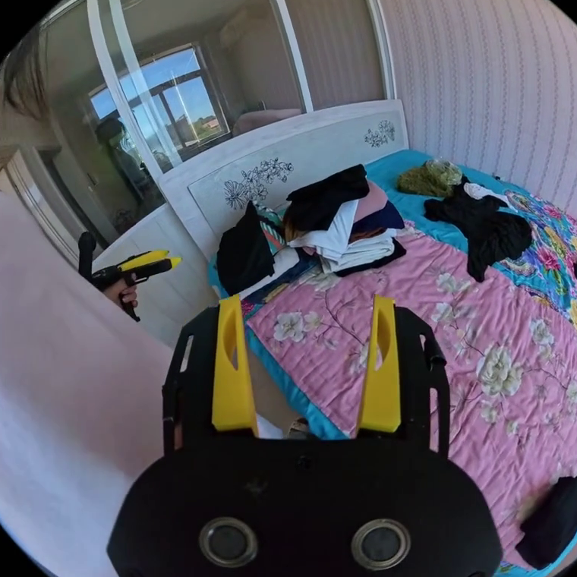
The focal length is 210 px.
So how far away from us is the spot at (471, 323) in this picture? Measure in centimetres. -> 57.2 cm
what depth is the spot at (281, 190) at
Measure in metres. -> 1.283 m
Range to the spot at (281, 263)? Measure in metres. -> 0.891 m
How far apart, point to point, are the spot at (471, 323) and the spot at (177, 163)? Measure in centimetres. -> 156.0 cm
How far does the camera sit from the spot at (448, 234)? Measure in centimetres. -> 85.2 cm
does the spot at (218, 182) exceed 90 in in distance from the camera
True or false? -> false
